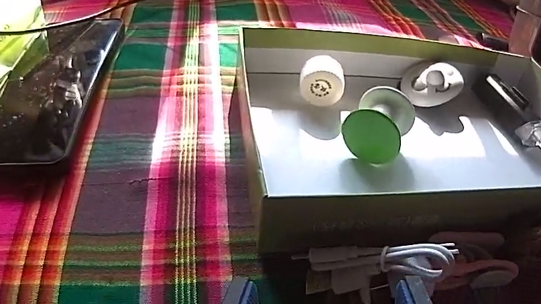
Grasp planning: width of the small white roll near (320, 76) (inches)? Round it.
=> about 1 inch
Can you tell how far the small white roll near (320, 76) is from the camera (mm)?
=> about 242 millimetres
